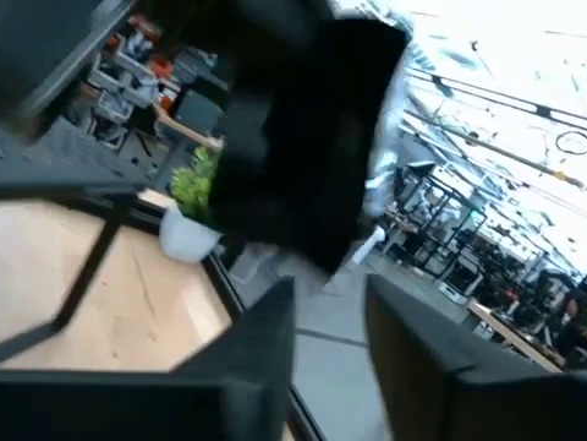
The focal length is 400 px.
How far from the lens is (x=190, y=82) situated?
2.000 meters

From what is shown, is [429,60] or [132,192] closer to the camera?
[132,192]

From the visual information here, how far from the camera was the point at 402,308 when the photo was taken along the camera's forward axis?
83 millimetres

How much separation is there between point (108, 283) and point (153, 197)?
28.8 centimetres

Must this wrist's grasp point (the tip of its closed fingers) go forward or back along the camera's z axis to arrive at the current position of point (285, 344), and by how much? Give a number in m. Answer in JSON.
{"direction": "back", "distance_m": 0.034}

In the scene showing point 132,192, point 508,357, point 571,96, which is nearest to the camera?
point 508,357

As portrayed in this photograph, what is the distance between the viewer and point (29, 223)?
1.423ft

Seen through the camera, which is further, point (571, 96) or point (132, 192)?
point (571, 96)

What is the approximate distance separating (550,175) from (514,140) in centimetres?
51.6

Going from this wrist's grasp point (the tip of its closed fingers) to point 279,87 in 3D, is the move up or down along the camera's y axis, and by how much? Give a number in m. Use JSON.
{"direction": "up", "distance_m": 0.070}

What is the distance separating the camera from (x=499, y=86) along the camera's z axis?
3923mm

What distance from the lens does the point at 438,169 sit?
466.2 centimetres

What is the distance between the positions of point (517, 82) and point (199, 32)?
447.6cm

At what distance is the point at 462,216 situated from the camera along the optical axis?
458.5 centimetres

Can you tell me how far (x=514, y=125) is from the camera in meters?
4.178

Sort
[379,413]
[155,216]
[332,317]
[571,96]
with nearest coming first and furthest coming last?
[155,216] → [379,413] → [332,317] → [571,96]

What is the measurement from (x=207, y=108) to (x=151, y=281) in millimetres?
1769

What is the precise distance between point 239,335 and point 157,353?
1.134 ft

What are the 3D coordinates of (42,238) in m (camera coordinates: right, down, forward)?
(-0.275, 0.019, 0.423)

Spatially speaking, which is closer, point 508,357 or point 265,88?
point 508,357

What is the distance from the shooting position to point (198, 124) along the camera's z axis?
2.105 meters

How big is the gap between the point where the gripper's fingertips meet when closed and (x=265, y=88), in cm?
8.6

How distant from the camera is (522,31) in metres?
3.622

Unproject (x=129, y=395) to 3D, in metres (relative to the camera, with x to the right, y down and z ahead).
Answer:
(-0.015, 0.016, 0.035)

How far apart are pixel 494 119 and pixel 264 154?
478.0 centimetres

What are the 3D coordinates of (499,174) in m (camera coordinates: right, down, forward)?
(2.244, -0.500, 4.310)

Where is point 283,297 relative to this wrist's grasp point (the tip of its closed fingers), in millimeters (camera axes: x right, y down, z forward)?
(-11, -2, -20)
